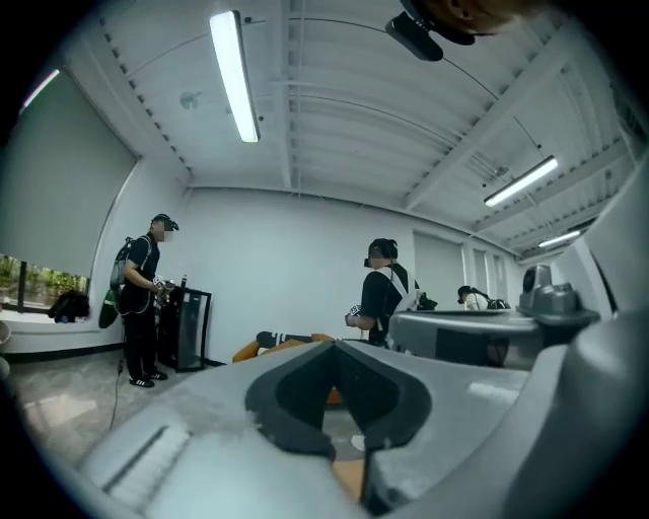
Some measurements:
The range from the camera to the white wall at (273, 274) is 1.92 m.
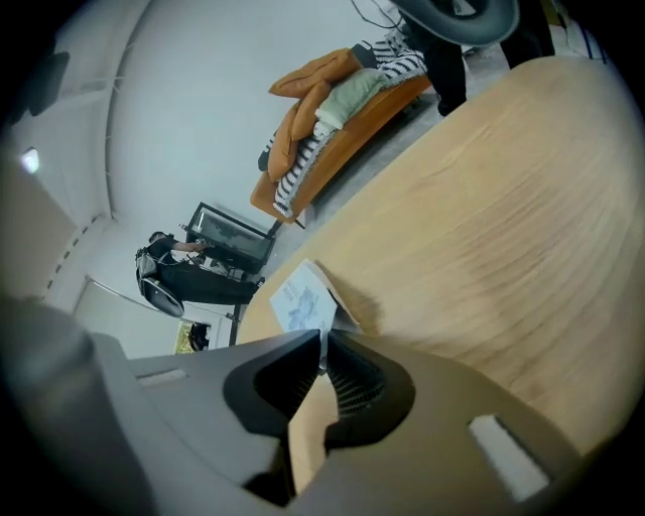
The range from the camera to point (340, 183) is 1.17 m.
